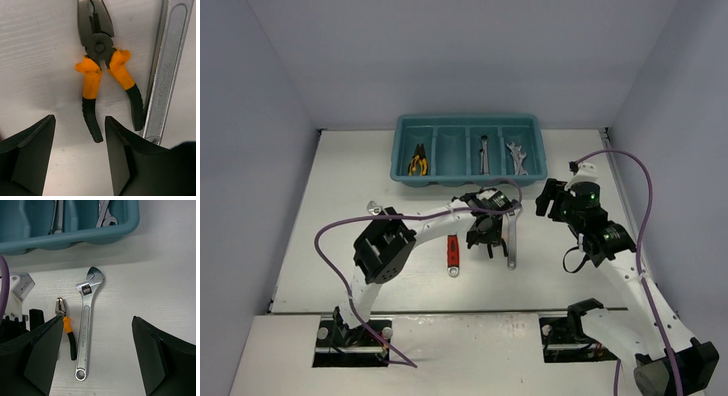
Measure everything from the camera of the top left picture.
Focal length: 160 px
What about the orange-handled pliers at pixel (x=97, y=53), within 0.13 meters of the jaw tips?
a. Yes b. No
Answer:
a
